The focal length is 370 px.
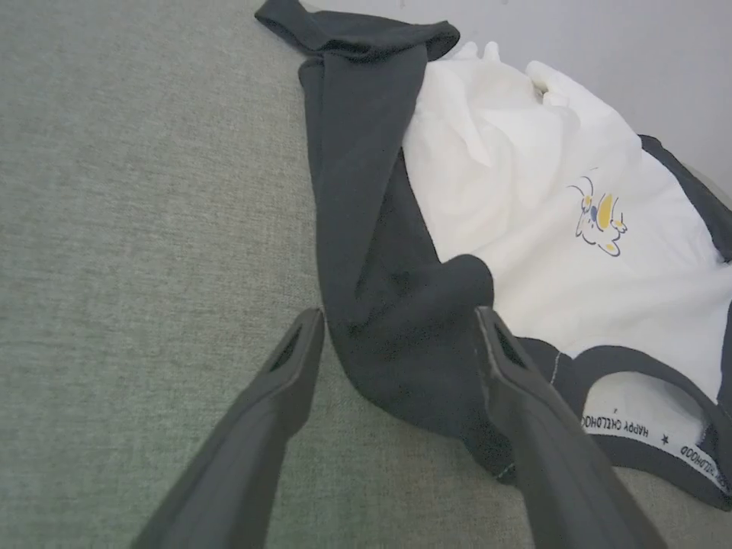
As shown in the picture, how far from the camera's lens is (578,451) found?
5.9cm

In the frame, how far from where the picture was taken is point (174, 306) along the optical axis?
0.453 feet

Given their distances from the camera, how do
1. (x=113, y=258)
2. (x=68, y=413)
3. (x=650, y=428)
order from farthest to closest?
(x=650, y=428) → (x=113, y=258) → (x=68, y=413)

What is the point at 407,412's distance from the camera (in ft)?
0.443

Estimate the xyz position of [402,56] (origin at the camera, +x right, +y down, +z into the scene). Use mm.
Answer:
(25, -146, 253)

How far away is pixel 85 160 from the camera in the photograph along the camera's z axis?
159 mm

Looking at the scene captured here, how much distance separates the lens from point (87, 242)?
0.465 feet

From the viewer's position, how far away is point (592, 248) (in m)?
0.219

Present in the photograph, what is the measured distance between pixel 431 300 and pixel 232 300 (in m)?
0.074

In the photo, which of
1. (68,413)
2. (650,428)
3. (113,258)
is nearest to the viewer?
(68,413)

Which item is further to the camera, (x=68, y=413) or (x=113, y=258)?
(x=113, y=258)

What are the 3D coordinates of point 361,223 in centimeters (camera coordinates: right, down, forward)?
(-0.1, -2.1, 16.0)

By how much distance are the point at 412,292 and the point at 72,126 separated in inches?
6.07

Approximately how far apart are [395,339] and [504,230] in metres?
0.100

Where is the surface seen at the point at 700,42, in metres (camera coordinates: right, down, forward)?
(0.506, -0.358, 0.503)

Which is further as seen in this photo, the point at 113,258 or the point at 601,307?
the point at 601,307

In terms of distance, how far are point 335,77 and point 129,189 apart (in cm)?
13.4

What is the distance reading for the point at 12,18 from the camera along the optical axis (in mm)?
195

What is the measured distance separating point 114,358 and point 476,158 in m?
0.203

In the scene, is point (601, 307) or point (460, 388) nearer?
point (460, 388)

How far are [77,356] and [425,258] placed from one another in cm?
12.9

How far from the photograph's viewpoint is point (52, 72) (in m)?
0.180

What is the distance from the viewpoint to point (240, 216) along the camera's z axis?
164 mm
